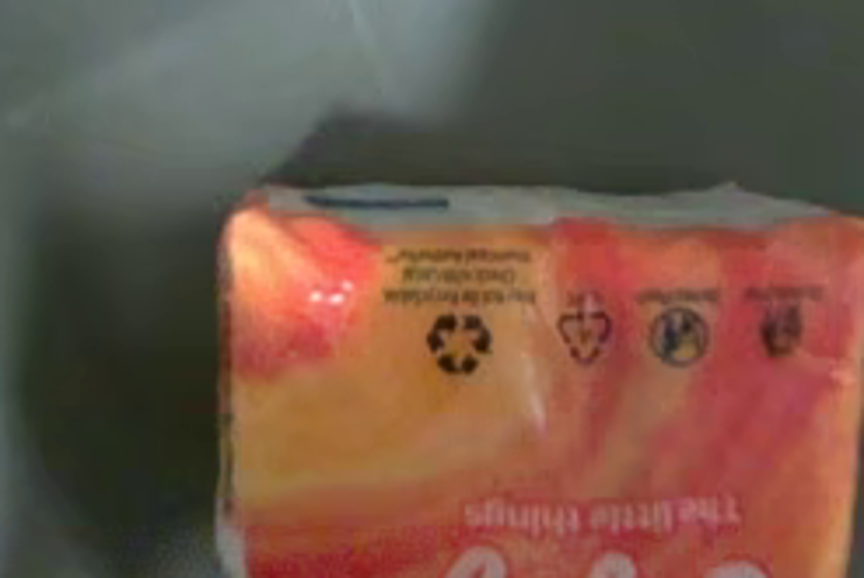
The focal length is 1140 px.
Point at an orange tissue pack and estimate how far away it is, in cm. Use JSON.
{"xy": [547, 369], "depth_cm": 8.6}
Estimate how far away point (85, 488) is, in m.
0.12
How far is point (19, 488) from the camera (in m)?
0.11
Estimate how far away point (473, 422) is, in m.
0.09
